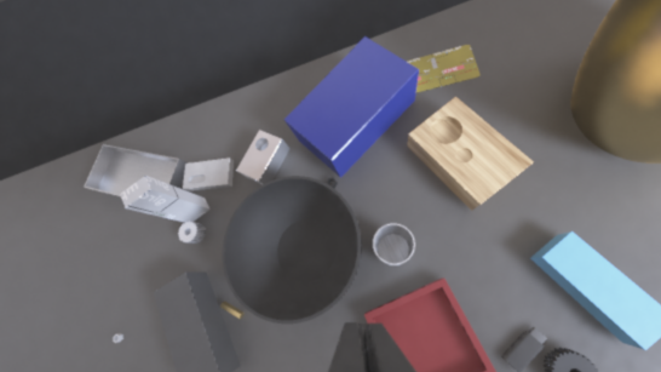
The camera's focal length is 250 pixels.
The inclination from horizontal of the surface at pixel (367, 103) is 0°.
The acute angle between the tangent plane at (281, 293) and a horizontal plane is 45°.
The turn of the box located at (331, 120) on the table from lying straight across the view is 45°.
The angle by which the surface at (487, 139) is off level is 0°.
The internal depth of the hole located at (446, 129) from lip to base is 10 millimeters.
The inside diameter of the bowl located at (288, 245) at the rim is 149 millimeters.
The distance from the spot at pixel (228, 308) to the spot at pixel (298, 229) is 133 millimeters.
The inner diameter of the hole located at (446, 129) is 36 millimeters.
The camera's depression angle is 67°.
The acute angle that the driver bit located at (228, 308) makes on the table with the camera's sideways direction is 25°.
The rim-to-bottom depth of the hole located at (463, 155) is 4 millimeters.
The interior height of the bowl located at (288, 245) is 60 millimeters.
